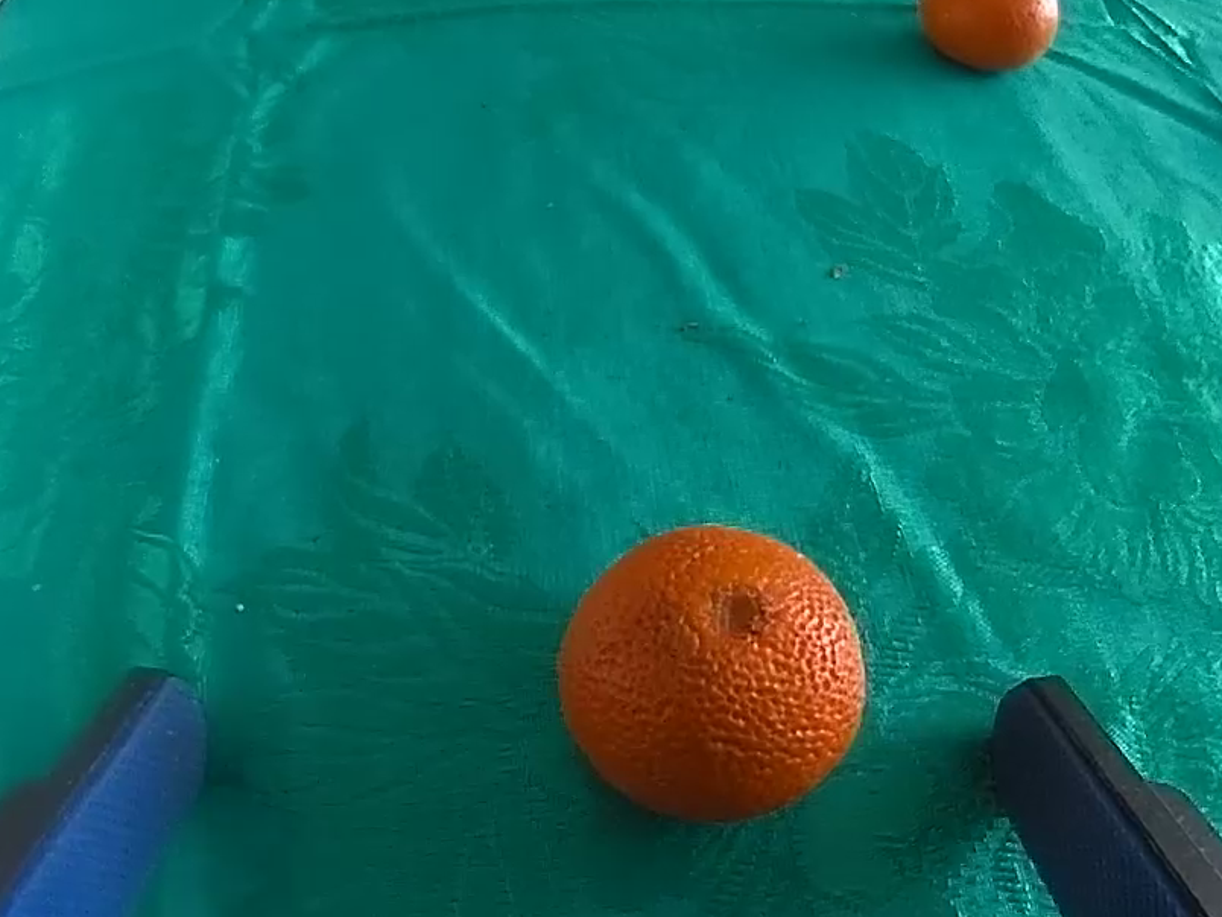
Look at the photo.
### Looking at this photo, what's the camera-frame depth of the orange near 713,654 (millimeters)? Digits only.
92

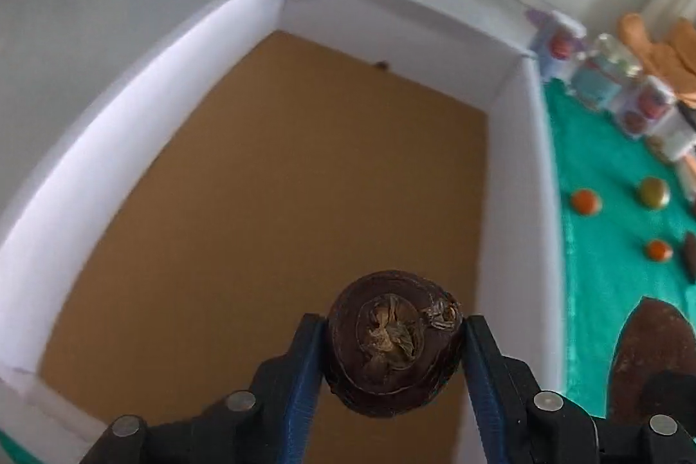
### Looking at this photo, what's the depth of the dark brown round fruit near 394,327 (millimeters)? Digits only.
106

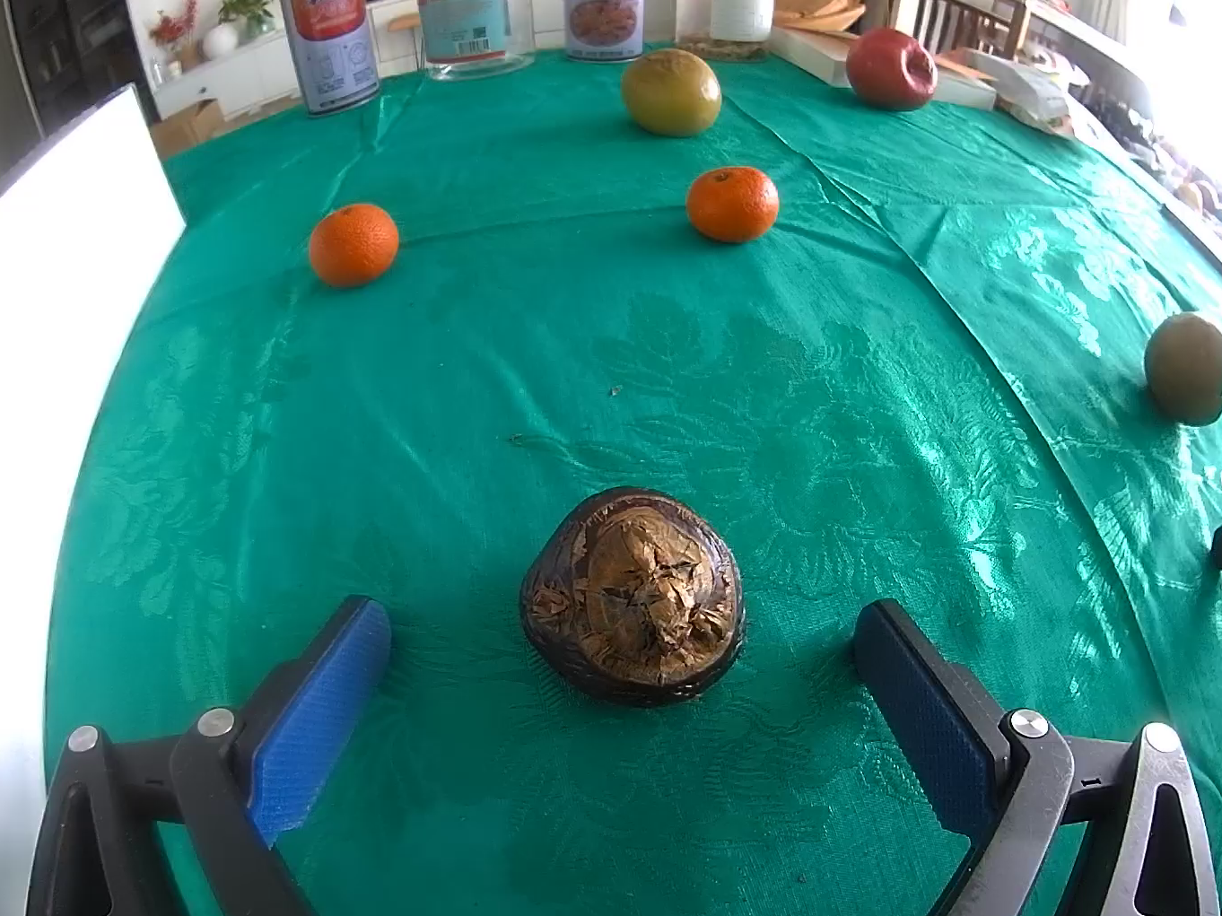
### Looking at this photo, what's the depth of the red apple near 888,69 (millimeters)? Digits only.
287

